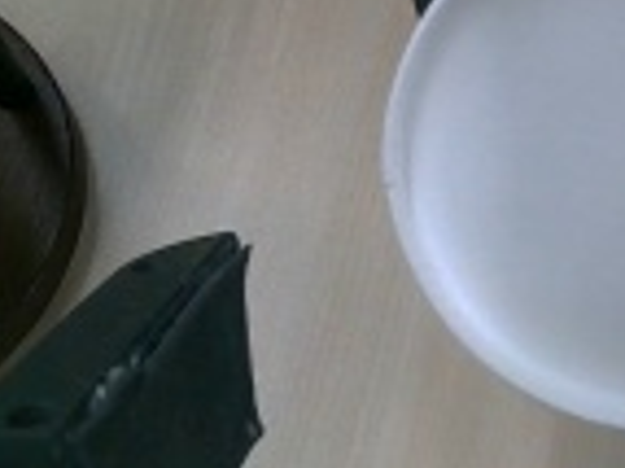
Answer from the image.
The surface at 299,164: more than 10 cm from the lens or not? Yes
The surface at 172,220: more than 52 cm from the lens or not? No
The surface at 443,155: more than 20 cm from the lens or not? No
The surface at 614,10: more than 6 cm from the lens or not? Yes
